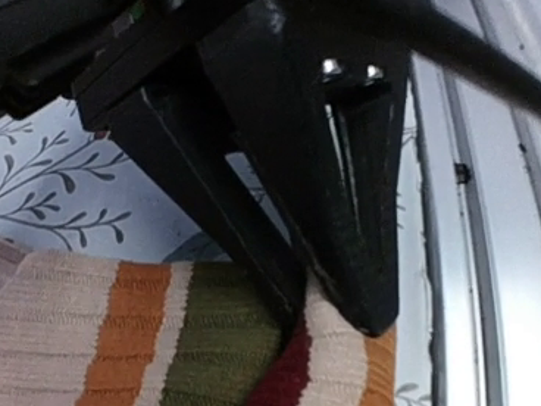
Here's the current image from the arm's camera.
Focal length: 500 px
In camera coordinates, the spot at x=324, y=208 has a depth of 10.2 centimetres.
The z-distance from the camera to the spot at x=53, y=78 is 7.1 centimetres.
Looking through the camera, the spot at x=352, y=237 is about 10.6 centimetres away.
